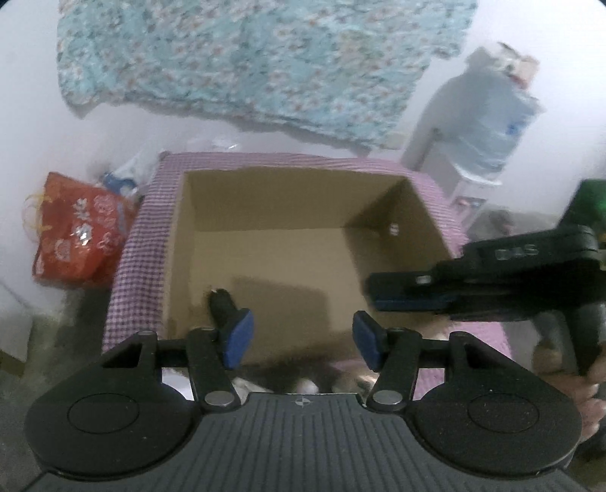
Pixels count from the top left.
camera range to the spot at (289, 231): 40.9 centimeters.
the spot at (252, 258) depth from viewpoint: 37.1 centimeters.
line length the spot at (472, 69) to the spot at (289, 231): 84.6 centimeters.
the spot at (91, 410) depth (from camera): 4.5 centimeters.
